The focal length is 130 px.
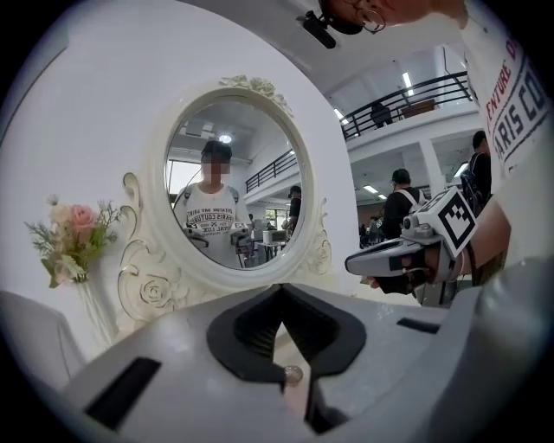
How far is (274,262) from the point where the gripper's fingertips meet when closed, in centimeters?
28.4

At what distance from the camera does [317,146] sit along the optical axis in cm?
54.7

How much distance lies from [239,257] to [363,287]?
618 mm

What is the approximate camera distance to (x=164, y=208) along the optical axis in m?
0.206

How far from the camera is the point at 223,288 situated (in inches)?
10.37

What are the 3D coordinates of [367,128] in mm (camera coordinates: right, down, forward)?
(2065, -2127, 2292)

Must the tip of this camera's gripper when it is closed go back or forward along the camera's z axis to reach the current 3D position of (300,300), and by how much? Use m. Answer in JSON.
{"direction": "back", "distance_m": 0.029}

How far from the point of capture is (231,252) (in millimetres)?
318

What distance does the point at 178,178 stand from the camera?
24.8 centimetres

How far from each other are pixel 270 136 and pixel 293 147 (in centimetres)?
11.1

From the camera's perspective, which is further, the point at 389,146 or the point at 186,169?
the point at 389,146

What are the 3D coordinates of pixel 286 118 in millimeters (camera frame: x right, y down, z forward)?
(36, -402, 440)

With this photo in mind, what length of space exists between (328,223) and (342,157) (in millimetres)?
547

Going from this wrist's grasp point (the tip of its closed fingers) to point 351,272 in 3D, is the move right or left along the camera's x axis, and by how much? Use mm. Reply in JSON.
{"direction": "right", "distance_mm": 101}

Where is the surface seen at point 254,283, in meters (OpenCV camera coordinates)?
(-0.059, 0.158, 0.307)

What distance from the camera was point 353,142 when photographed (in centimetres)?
234.7

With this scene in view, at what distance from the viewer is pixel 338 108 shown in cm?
341.1

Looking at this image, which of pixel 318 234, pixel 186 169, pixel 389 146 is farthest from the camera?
pixel 389 146

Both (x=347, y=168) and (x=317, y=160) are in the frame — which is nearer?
(x=317, y=160)

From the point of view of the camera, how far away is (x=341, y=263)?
60.8 cm

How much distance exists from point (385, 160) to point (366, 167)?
50.6 cm

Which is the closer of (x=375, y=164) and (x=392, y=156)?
(x=392, y=156)

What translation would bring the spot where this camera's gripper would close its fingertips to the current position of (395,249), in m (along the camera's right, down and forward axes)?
(0.146, -0.015, 0.025)

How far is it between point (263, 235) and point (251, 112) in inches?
17.18

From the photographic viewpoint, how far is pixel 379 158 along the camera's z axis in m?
2.219

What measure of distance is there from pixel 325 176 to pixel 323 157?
0.339 feet

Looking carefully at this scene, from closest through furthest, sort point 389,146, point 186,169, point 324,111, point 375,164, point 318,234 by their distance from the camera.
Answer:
point 186,169 → point 318,234 → point 324,111 → point 389,146 → point 375,164
